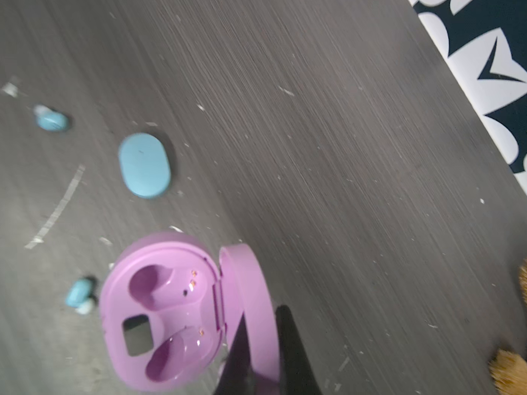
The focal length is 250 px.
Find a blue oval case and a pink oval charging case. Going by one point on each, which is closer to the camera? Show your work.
Blue oval case: pixel (143, 156), depth ≈ 23.4 cm
Pink oval charging case: pixel (166, 282), depth ≈ 9.8 cm
Depths: 9.8 < 23.4
Closer to the camera: pink oval charging case
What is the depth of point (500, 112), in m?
0.461
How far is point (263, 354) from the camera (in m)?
0.070
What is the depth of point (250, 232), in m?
0.273
